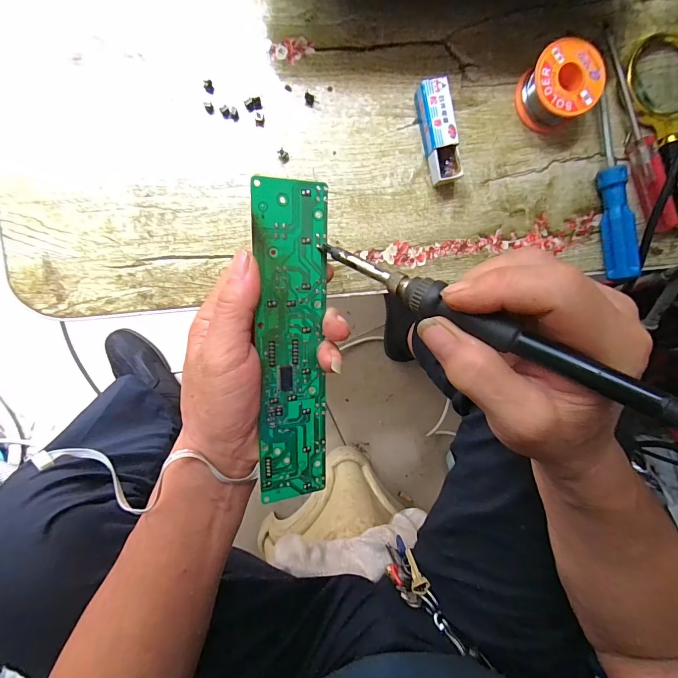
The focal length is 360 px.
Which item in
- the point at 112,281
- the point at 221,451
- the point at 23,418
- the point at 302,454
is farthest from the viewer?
the point at 23,418

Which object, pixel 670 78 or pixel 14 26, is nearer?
pixel 14 26

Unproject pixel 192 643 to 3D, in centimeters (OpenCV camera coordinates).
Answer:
(-10.4, 21.7, 25.9)

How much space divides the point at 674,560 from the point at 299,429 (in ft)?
0.862

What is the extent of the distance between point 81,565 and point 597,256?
0.485 metres

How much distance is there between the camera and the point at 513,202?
30.3 centimetres

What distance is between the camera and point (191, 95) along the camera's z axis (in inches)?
10.80

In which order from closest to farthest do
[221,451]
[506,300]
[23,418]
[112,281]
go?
[506,300] < [221,451] < [112,281] < [23,418]

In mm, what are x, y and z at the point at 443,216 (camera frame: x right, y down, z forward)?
(86, -101, 299)

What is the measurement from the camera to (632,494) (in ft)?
0.719

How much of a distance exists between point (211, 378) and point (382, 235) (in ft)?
0.581

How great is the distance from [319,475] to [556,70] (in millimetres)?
345

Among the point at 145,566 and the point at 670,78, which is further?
the point at 670,78

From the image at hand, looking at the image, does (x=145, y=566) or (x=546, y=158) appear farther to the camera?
(x=546, y=158)

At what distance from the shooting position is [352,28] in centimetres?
28.3

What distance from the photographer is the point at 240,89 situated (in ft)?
0.909

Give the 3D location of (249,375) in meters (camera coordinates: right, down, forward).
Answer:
(-0.052, 0.021, 0.211)

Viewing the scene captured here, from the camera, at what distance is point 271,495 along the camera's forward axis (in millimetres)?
247

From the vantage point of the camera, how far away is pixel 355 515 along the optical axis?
622 mm

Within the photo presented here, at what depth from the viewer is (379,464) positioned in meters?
0.823

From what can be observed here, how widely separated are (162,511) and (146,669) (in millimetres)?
102

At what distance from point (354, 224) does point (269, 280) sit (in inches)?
4.26

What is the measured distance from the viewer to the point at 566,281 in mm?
146
